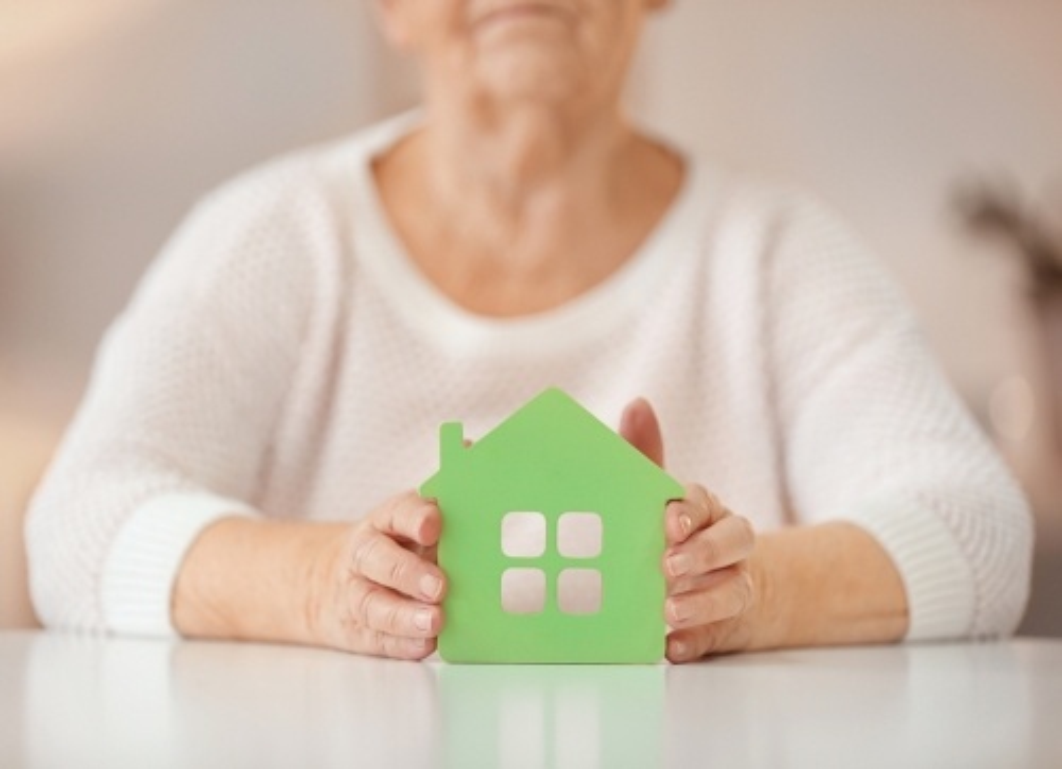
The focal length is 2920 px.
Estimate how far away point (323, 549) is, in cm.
169.6
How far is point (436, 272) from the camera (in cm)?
209.8
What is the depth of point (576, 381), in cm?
209.4
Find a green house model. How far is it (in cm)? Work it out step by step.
Pixel: (551, 540)
Edges: (523, 406), (574, 661)
Span in the image = √((574 − 523)² + (661 − 406)²) = 260 px
True span ≈ 14.0 cm
Depth = focal length × true span ÷ span in the image = 2920 × 14.0 ÷ 260 = 157.2 cm
